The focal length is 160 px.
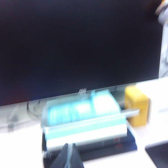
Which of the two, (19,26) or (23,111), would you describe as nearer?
(19,26)

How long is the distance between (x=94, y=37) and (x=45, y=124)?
304mm

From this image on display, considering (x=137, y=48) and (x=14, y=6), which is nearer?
(x=14, y=6)

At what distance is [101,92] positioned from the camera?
654 mm

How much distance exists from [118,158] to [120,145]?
4.0 centimetres

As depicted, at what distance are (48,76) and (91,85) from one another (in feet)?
0.439

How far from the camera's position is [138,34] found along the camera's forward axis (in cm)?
45.4

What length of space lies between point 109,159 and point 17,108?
16.48 inches

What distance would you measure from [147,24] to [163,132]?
369 mm

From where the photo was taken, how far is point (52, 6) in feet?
1.234

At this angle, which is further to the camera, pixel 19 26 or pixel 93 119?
pixel 93 119

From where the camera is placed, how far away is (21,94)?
1.518ft

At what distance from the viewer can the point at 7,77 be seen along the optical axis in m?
0.431

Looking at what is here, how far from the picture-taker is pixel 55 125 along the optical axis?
0.495 meters

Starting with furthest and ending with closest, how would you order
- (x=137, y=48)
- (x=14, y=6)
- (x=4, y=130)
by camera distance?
(x=4, y=130) > (x=137, y=48) > (x=14, y=6)

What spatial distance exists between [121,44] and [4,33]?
305 millimetres

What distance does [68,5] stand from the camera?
38.3 centimetres

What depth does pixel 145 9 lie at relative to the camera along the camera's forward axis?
1.401 ft

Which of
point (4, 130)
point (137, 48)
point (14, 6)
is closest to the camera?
point (14, 6)

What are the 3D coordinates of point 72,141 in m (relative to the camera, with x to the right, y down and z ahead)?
(-0.035, 0.174, 0.484)

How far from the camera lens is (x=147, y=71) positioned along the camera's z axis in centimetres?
51.7

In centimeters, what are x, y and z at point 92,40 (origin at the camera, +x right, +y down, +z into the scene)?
(2.3, -11.9, 43.3)

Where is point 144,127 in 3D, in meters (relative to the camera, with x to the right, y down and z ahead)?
(0.224, 0.161, 0.589)
